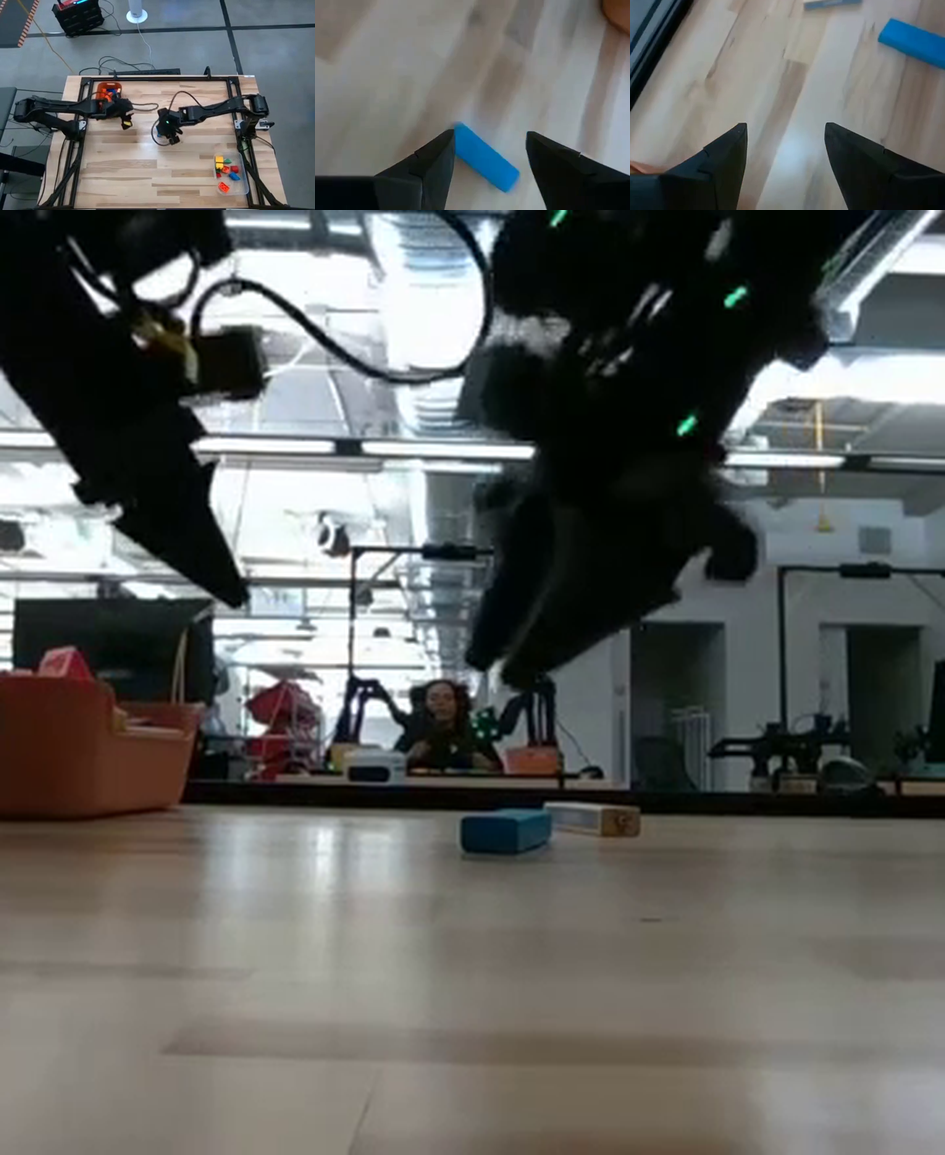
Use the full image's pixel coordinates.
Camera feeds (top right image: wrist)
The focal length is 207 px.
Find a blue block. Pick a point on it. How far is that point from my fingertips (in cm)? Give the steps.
Where the fingertips would meet: at (785, 133), depth ≈ 11.0 cm
Blue block: at (921, 42), depth ≈ 21.2 cm
Ahead = object depth - fingertip depth = 21.2 - 11.0 = 10.2 cm
Right of the fingertips ≈ 15.1 cm
Down from the fingertips ≈ -7.6 cm
Distance = sqrt(ahead^2 + right^2 + down^2) = sqrt(10.2^2 + 15.1^2 + (-7.6)^2) = 19.7 cm
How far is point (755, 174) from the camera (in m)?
0.227
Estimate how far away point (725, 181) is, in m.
0.069
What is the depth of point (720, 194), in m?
0.064
